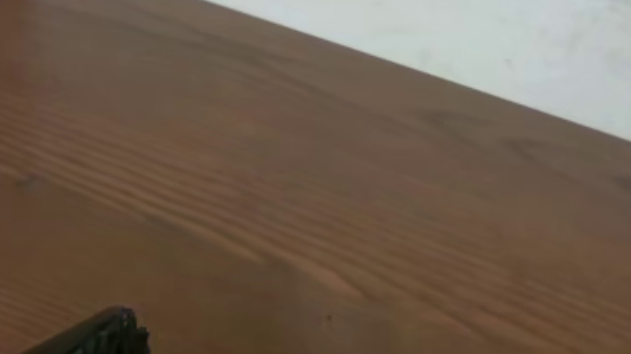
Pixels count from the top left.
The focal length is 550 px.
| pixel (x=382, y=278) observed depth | 0.34 metres |
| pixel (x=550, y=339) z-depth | 0.32 metres |
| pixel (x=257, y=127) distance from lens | 0.45 metres |
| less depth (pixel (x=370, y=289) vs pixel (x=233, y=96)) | pixel (x=370, y=289) |
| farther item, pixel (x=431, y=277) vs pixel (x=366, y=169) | pixel (x=366, y=169) |
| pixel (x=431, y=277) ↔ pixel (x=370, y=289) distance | 0.04 metres |
